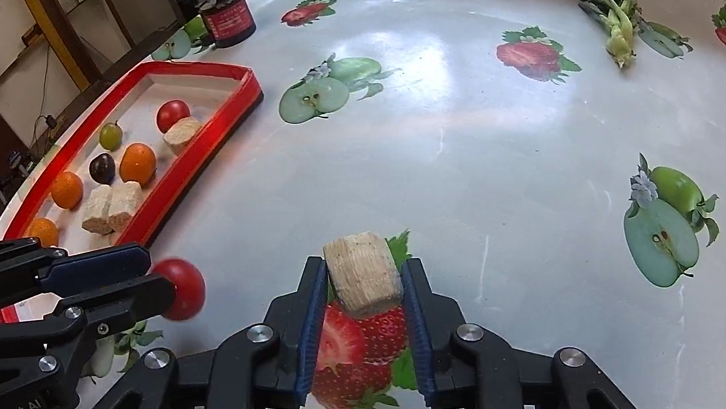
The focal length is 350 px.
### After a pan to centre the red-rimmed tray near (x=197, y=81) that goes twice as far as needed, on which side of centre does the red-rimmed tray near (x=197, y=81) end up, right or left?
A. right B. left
A.

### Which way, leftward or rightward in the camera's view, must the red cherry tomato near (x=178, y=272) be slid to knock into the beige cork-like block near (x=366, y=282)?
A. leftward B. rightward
B.

